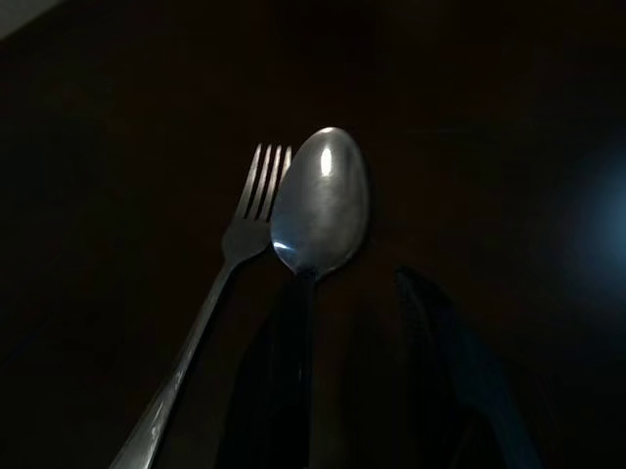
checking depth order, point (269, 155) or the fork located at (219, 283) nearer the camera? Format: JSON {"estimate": "fork located at (219, 283)"}
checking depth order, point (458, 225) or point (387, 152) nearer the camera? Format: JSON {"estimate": "point (458, 225)"}
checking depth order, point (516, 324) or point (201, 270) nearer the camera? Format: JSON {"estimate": "point (516, 324)"}
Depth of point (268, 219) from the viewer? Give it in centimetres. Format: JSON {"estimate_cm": 16.9}
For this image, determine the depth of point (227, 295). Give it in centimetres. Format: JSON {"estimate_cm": 15.1}
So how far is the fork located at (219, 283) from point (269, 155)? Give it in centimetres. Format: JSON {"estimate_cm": 7.2}
